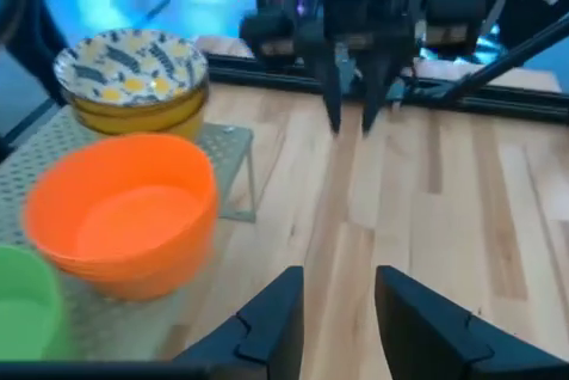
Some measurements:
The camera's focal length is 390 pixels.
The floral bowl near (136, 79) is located three hundred thirty-six millimetres from the end effector's fingertips.
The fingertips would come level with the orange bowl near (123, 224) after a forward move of one hundred sixty-six millimetres.
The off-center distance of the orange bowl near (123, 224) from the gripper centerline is one hundred forty-five millimetres left.
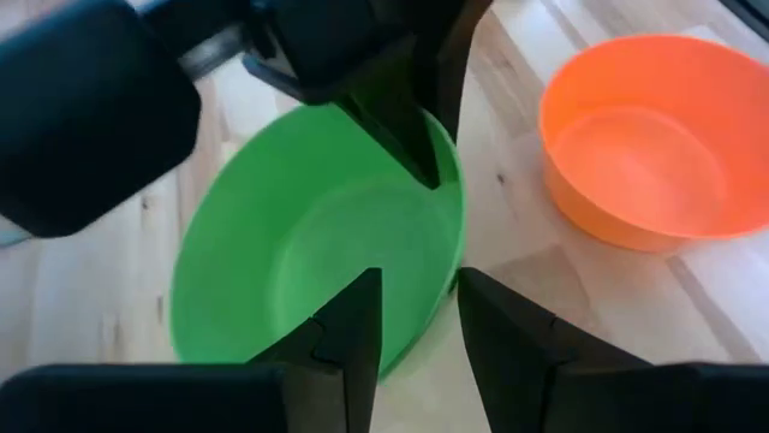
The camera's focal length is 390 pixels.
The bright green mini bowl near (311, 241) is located eighty-five millimetres from the end effector's fingertips.
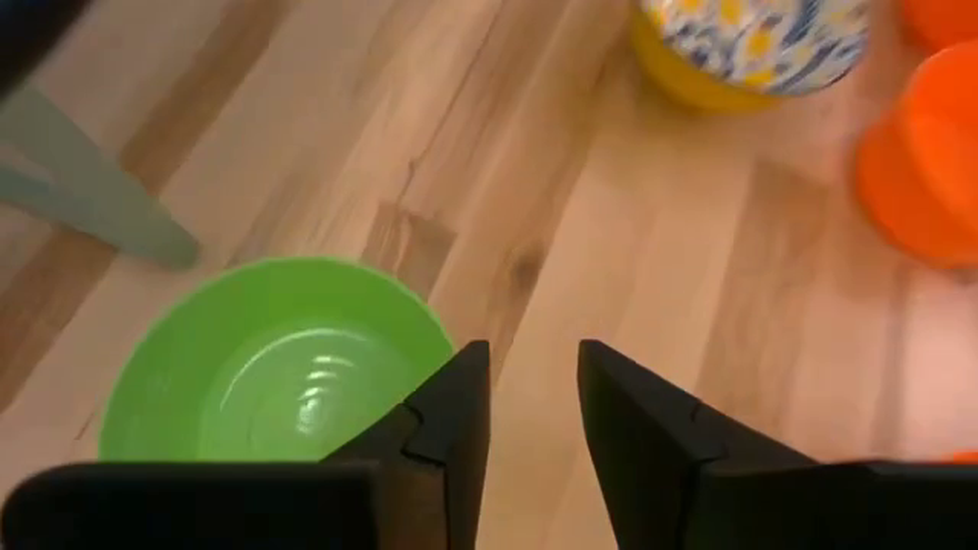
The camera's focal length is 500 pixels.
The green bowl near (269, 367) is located one hundred thirty-four millimetres from the end effector's fingertips.
